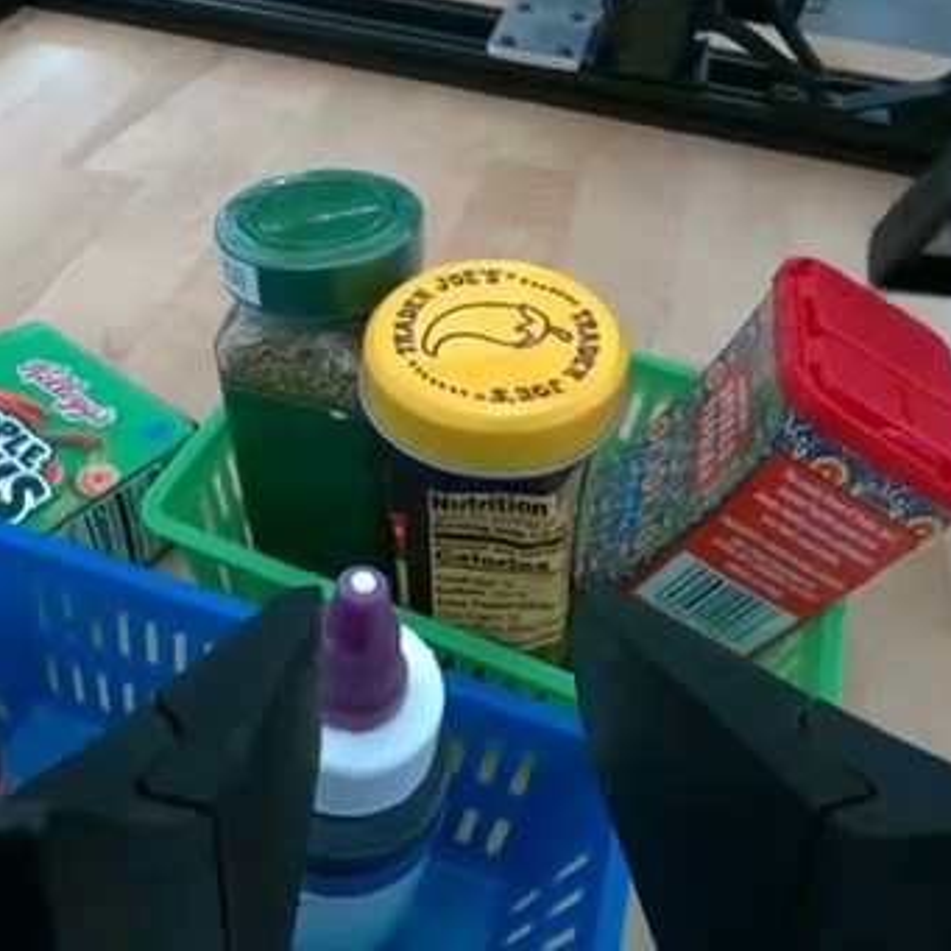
Input: Is the green-lidded jar at [308, 336] on the left or right of the gripper as seen in the photo? Use a full sentence.
Output: Relative to the gripper, the green-lidded jar at [308, 336] is on the left.
Input: Calculate the end-effector-frame translation, excluding approach, that aligns the gripper with the yellow-lidded jar at [489, 414]. Use a full sentence.
Output: The horizontal and vertical correction to target the yellow-lidded jar at [489, 414] is 12 mm right and 11 mm up.
Input: What vertical correction in the tool frame aligns the tool tip with the green-lidded jar at [308, 336]? Use a full sentence.
Output: The gripper's vertical error to the green-lidded jar at [308, 336], expressed in its own frame, is 15 mm up.
Input: What distance lies between the red-lidded container at [799, 472] and the tips of the gripper? Use a full sentence.
Output: The distance from the fingertips to the red-lidded container at [799, 472] is 100 mm.
Input: Would moving the gripper 50 mm in its pointing direction leave it still before the green-lidded jar at [308, 336]? Return a boolean.
Output: True
Input: Would the gripper still be short of the yellow-lidded jar at [489, 414] after advancing 28 mm in the direction it points? Return a boolean.
Output: True
